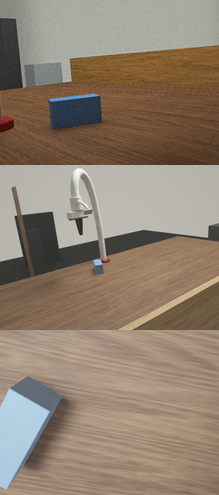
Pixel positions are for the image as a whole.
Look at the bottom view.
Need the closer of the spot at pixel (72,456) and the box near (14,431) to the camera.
box near (14,431)

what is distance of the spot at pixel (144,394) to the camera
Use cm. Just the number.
38.3

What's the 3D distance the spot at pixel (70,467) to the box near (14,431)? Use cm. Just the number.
10.2

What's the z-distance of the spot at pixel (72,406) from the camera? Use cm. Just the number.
39.5

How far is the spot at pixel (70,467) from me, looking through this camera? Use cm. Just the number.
42.1

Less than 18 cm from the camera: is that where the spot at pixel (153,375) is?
no

